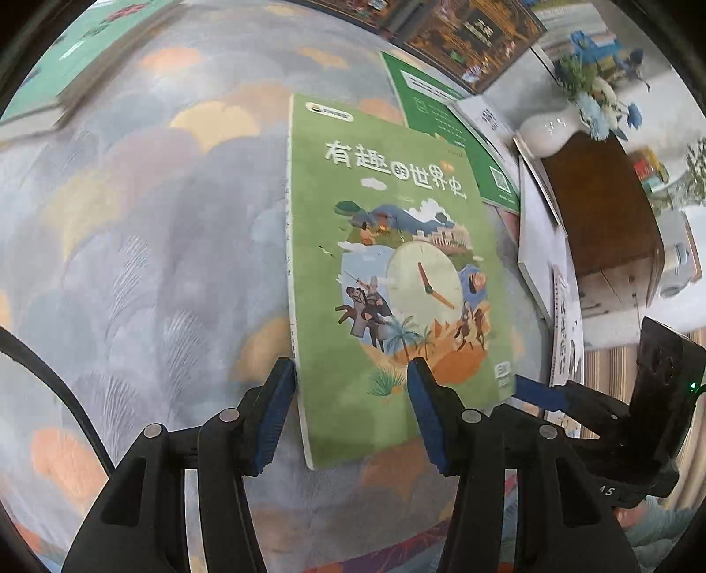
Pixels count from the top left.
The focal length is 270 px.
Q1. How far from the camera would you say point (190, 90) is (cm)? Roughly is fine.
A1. I'd say 12 centimeters.

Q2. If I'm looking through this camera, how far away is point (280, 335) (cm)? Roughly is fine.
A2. About 12 centimeters from the camera.

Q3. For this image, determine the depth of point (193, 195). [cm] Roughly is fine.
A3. 11 centimeters, roughly.

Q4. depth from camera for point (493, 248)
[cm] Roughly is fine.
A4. 21 centimeters.

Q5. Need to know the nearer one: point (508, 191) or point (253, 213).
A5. The closer one is point (253, 213).

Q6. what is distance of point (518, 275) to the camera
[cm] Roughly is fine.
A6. 24 centimeters from the camera.

